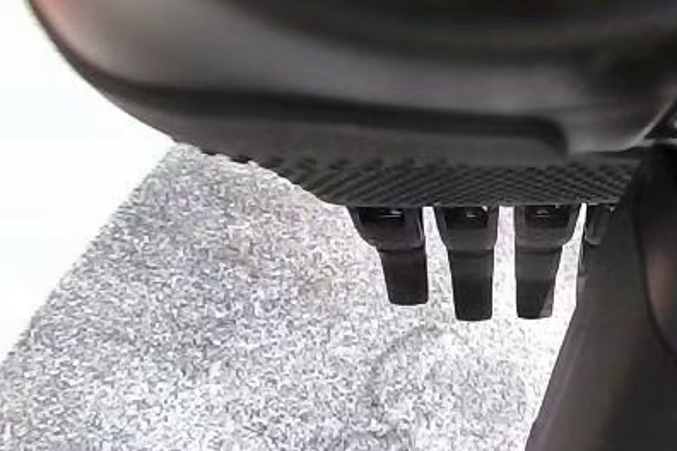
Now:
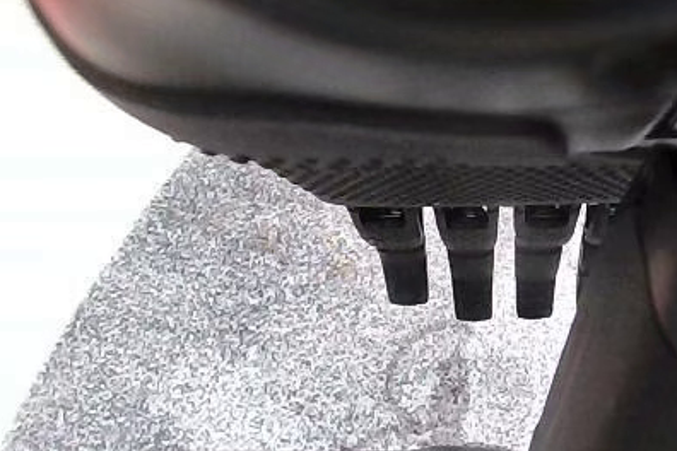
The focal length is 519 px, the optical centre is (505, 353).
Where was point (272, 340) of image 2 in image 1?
[238, 356]
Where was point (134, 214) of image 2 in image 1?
[99, 219]
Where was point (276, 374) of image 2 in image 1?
[239, 393]
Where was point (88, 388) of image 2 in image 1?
[38, 401]
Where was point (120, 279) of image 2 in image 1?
[81, 286]
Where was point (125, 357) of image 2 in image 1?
[80, 370]
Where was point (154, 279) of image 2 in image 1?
[116, 288]
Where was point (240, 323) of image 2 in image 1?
[204, 337]
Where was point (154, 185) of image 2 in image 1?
[123, 190]
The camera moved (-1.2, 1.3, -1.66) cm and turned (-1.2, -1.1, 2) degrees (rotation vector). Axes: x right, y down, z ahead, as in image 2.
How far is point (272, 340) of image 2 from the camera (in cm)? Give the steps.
In image 1: (238, 356)
Lens distortion: small
Corrected for the turn = (238, 356) rotated by (1.2, 1.1, -2) degrees = (251, 354)
Parallax in x = 251 - 272 = -21 px
Pixels from centre = 251 - 505 = -254 px
Depth = (focal length * move right - pixels from centre * move ahead) / parallax = (519 * (-1.2) - (-254) * (-1.66)) / (-21) = (-622.8 - 421.64) / (-21) = -1044.44 / (-21) = 49.7 cm
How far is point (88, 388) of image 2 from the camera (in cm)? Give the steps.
In image 1: (38, 401)
Lens distortion: small
Corrected for the turn = (38, 401) rotated by (1.2, 1.1, -2) degrees = (58, 405)
Parallax in x = 58 - 88 = -30 px
Pixels from centre = 58 - 505 = -447 px
Depth = (focal length * move right - pixels from centre * move ahead) / parallax = (519 * (-1.2) - (-447) * (-1.66)) / (-30) = (-622.8 - 742.02) / (-30) = -1364.82 / (-30) = 45.5 cm
